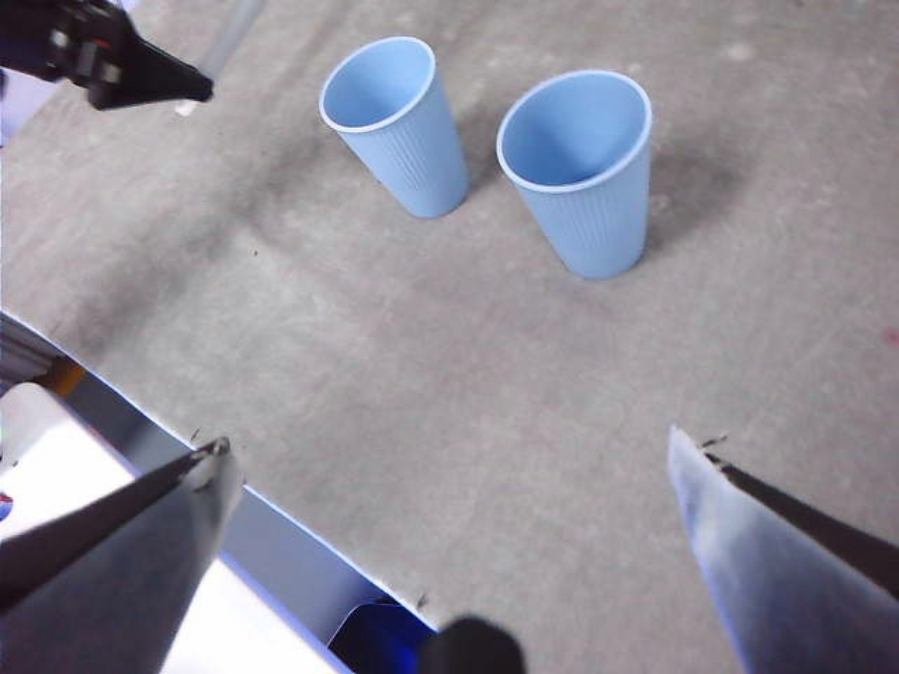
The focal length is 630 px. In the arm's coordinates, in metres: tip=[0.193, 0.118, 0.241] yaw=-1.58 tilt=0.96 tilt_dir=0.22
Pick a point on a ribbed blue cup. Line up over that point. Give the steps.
Ribbed blue cup: pixel (572, 141)
Going straight down, the gripper lands at: (592, 620)
Error right in the image ≈ 0.023 m, after correcting for the viewing angle (in raw pixels, the point is left of the landing spot)
Error up in the image ≈ 0.257 m
Image right, in the arm's axes = (cos(yaw), sin(yaw)) = (cos(-1.58), sin(-1.58)) = (-0.009, -1.000)
Image up, in the arm's axes = (-sin(yaw), cos(yaw)) = (1.000, -0.009)
Move = error right × image right + error up × image up = 0.023 × (-0.009, -1.000) + 0.257 × (1.000, -0.009) = (0.257, -0.025) m
New position = tip + move = (0.193, 0.118) + (0.257, -0.025) = (0.450, 0.093) m
Length of the move = √(0.257² + (-0.025)²) = 0.258 m
Already lined up (within 0.02 m)? 0.258 ≥ 0.02, so no
